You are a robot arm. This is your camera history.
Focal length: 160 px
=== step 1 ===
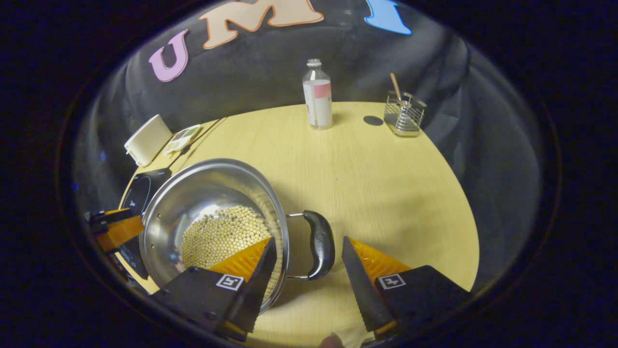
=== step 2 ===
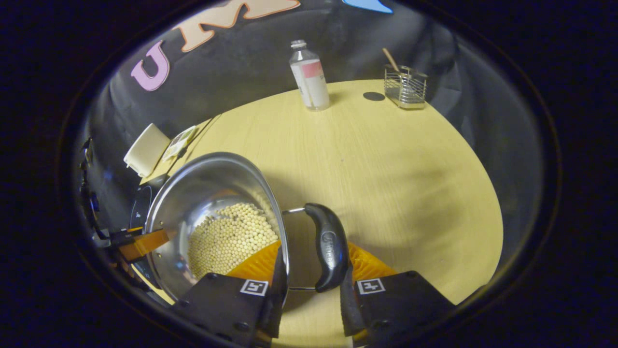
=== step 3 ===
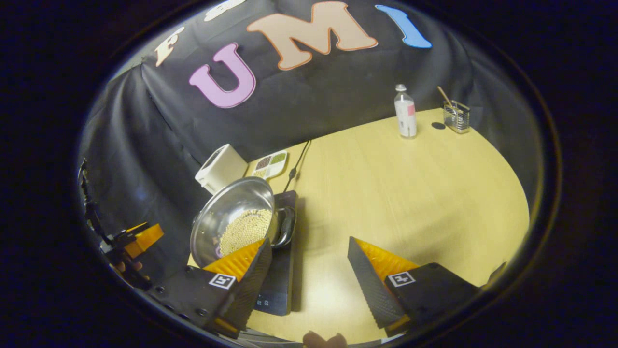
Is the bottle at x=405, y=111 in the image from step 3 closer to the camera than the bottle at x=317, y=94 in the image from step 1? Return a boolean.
False
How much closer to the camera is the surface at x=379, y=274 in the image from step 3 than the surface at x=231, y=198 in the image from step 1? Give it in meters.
0.162 m.
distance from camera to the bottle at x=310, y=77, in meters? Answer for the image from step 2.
About 0.242 m.
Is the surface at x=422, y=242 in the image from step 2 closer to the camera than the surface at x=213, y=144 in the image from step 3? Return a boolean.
True
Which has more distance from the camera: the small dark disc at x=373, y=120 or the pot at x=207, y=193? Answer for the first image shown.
The small dark disc.
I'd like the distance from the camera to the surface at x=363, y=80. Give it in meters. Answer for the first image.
About 0.379 m.
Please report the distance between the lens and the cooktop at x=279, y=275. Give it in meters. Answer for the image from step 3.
About 0.228 m.
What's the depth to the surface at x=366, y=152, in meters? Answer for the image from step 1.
About 0.300 m.
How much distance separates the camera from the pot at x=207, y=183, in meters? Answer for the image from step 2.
About 0.208 m.
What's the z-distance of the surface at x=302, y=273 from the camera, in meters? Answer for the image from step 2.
About 0.153 m.
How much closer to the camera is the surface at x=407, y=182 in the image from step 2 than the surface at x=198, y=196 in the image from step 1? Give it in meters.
0.040 m.
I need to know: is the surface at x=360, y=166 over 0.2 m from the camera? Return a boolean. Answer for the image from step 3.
True
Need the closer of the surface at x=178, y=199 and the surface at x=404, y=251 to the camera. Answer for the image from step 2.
The surface at x=404, y=251.
